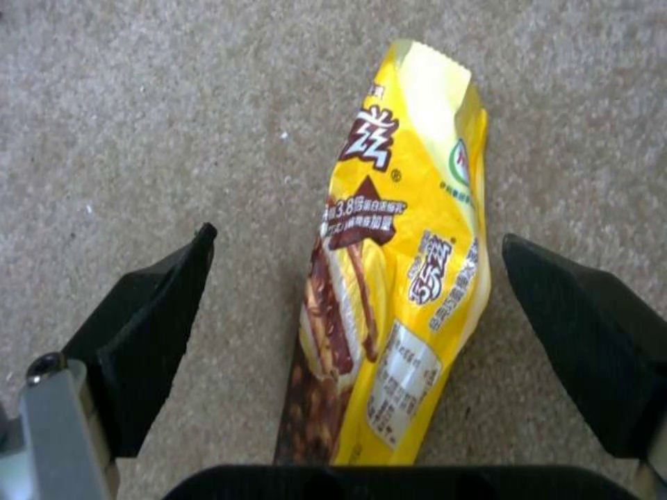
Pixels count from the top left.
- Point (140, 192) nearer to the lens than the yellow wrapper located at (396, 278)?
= No
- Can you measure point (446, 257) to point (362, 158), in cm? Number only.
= 4.0
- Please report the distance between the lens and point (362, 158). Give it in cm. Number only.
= 12.7
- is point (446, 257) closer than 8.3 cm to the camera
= No
